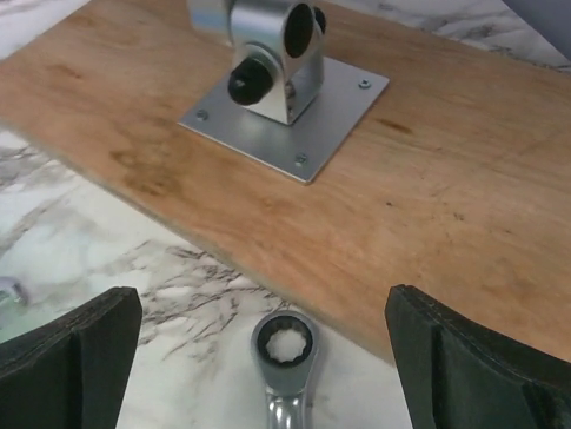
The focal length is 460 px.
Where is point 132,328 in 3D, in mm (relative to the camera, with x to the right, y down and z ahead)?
(-47, 35, 139)

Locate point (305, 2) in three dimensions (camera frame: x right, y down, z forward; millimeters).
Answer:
(10, -110, 245)

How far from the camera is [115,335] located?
12.6 centimetres

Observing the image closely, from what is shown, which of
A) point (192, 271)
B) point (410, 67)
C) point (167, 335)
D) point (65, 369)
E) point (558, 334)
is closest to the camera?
point (65, 369)

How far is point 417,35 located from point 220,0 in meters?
0.155

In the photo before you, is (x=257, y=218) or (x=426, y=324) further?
(x=257, y=218)

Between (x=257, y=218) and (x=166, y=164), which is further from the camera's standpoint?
(x=166, y=164)

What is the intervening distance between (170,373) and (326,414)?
76 mm

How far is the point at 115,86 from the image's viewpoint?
32.7cm

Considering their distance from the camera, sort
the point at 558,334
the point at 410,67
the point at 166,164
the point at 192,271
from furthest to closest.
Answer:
the point at 410,67 → the point at 166,164 → the point at 192,271 → the point at 558,334

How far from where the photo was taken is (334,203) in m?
0.253

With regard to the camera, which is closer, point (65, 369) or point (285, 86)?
point (65, 369)

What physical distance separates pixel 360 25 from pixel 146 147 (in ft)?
0.593

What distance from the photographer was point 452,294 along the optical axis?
217mm

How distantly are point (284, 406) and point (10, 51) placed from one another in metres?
0.371

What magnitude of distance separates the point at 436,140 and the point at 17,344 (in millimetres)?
242

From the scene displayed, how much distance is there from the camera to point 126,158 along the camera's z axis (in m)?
0.286

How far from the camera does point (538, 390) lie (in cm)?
6.6

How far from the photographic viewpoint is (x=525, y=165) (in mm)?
258

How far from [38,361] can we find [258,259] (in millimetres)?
154

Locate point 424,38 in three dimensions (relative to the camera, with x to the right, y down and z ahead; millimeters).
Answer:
(98, -124, 331)

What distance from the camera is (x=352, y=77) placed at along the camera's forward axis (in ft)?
1.007

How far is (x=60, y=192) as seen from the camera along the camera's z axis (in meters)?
0.290
